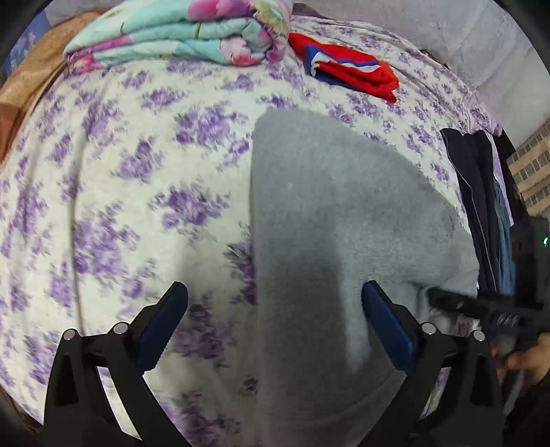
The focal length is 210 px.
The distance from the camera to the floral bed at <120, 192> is 16.0 cm.
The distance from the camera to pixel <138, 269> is 14.3 cm.
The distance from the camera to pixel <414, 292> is 12.7 cm.
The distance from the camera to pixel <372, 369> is 9.8 cm.
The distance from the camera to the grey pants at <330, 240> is 12.5 cm.
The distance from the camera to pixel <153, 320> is 7.4 cm.
